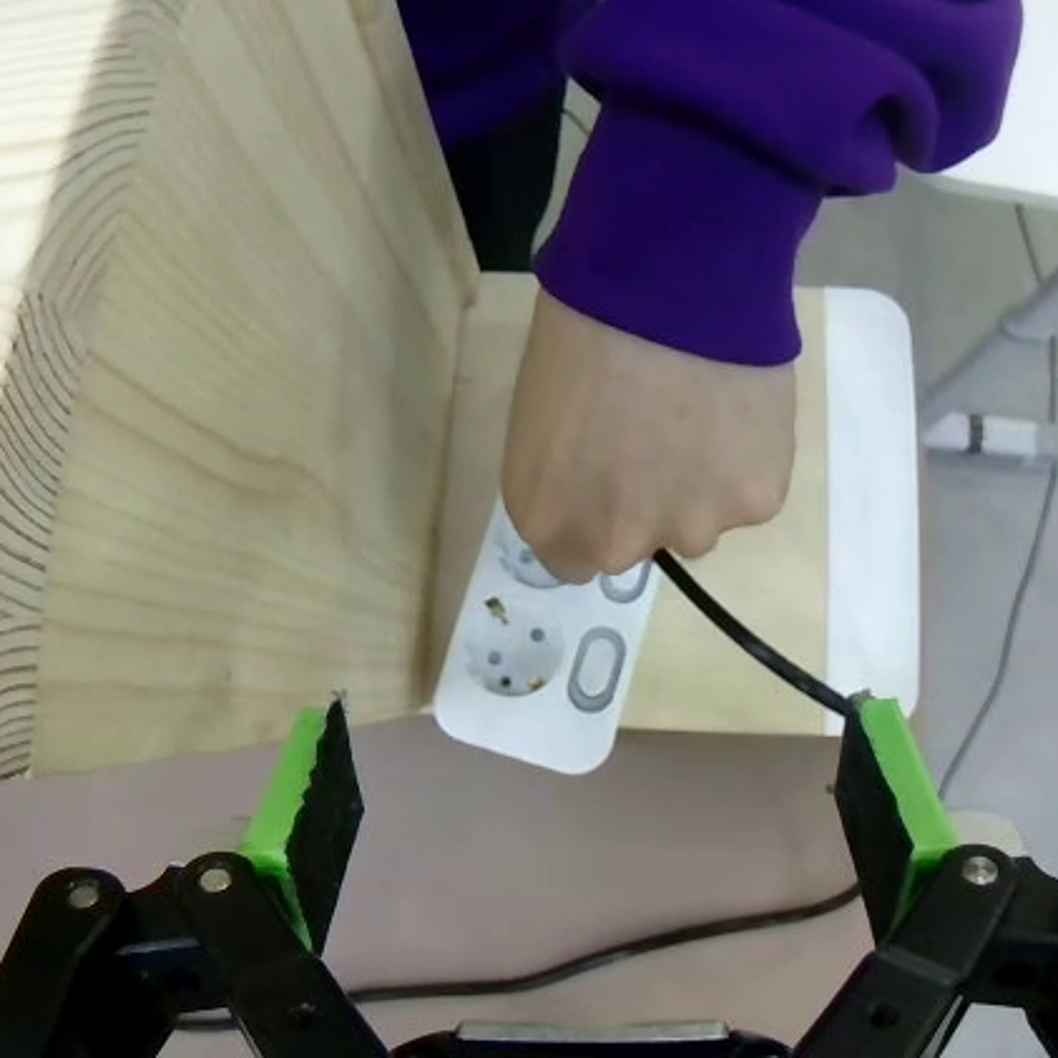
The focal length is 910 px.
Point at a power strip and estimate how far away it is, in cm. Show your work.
Location: (554, 662)
Edges: (460, 615), (632, 670)
Span in pixels = √((632 - 460)² + (670 - 615)²) = 181 px
Physical span ≈ 6.7 cm
Depth = focal length · physical span / span in pixels = 910 · 6.7 / 181 = 33.7 cm
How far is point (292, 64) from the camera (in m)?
0.172
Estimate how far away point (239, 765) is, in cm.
41.2
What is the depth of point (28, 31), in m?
0.108
